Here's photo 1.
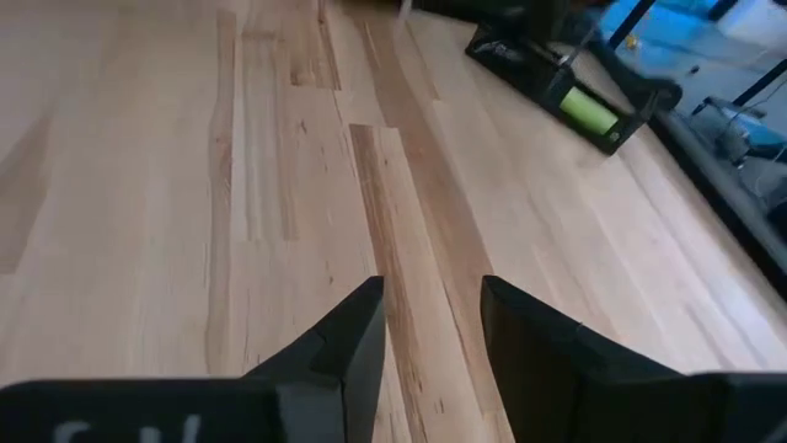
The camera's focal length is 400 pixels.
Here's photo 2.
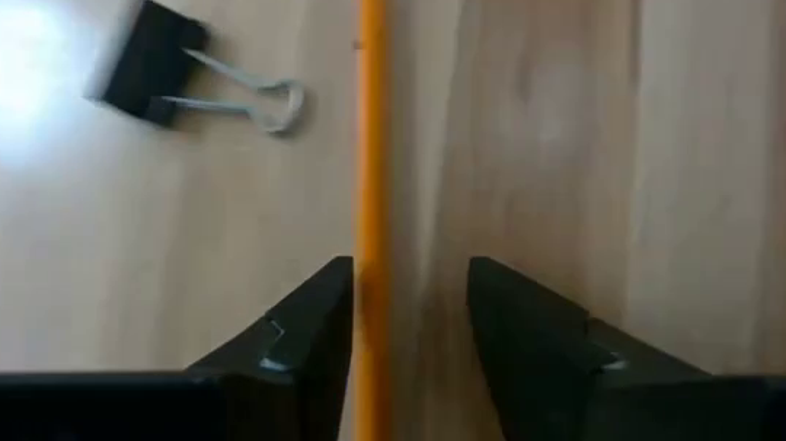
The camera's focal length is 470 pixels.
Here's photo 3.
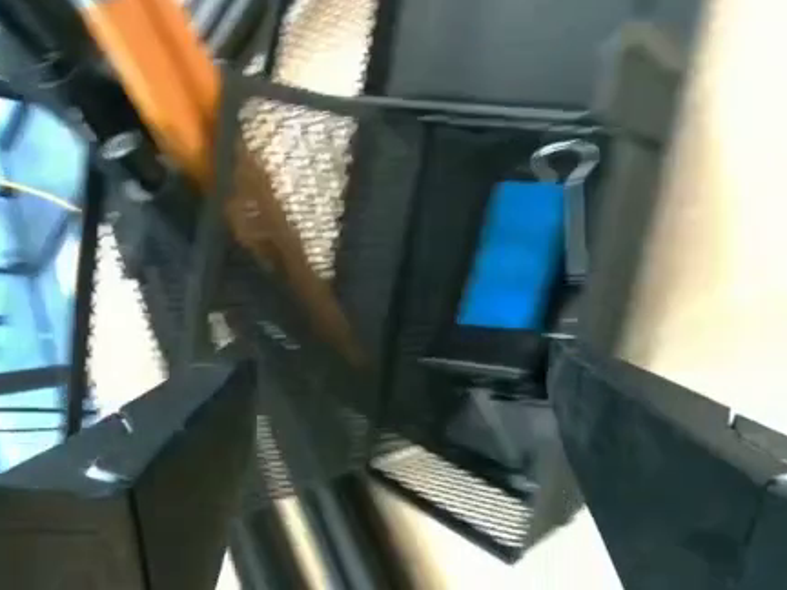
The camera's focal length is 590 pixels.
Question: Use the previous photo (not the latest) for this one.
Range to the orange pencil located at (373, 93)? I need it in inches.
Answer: 4.8

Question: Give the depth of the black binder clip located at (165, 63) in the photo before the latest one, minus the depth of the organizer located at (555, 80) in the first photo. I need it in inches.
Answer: -12.0

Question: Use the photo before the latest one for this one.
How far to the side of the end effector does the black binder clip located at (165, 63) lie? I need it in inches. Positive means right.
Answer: -2.8

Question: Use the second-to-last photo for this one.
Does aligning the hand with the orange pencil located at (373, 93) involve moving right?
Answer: No

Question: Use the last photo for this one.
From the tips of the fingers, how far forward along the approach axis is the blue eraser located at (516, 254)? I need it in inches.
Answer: 2.1

